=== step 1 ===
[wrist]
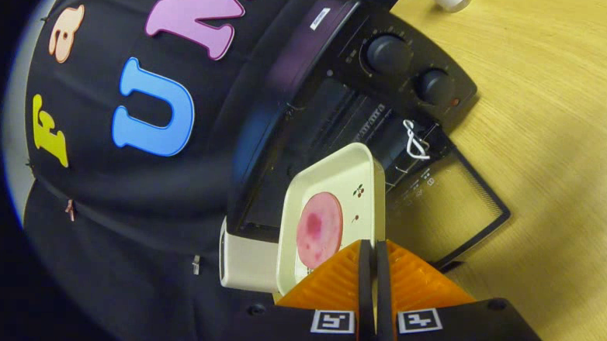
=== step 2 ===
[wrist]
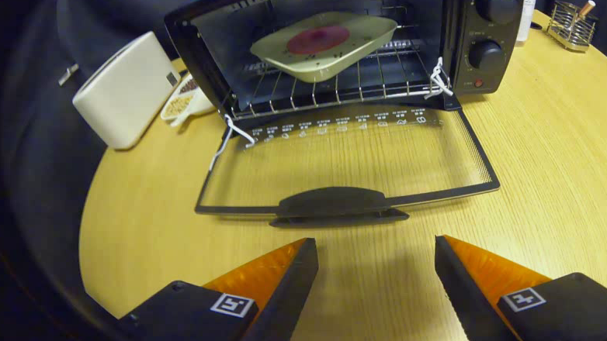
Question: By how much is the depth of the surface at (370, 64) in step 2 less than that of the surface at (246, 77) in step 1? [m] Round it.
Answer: 0.43 meters

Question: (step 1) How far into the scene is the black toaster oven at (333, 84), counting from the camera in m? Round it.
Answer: 0.20 meters

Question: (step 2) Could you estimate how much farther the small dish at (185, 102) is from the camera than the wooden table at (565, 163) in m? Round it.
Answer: 0.24 meters

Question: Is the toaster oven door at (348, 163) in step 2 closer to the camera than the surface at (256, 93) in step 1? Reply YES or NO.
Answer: YES

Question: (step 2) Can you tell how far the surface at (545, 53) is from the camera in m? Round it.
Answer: 0.24 meters

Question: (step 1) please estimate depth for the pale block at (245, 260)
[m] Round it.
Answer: 0.53 meters

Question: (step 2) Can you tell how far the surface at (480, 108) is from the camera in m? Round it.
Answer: 0.24 meters

